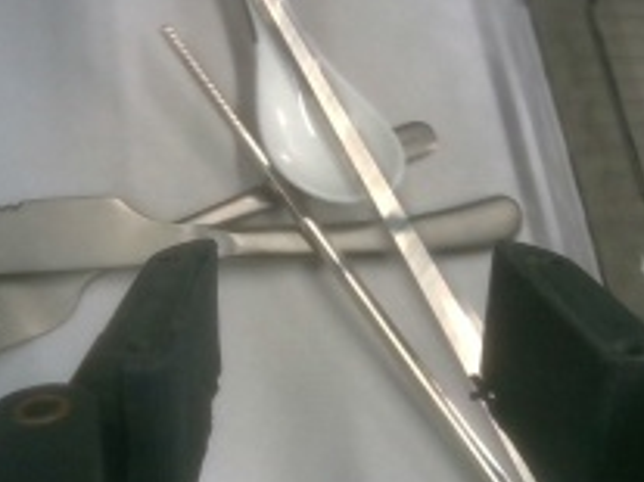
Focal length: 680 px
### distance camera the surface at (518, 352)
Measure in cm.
9.1 cm

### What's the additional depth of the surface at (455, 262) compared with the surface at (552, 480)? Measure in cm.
15.2 cm

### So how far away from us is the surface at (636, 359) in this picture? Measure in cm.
7.0 cm

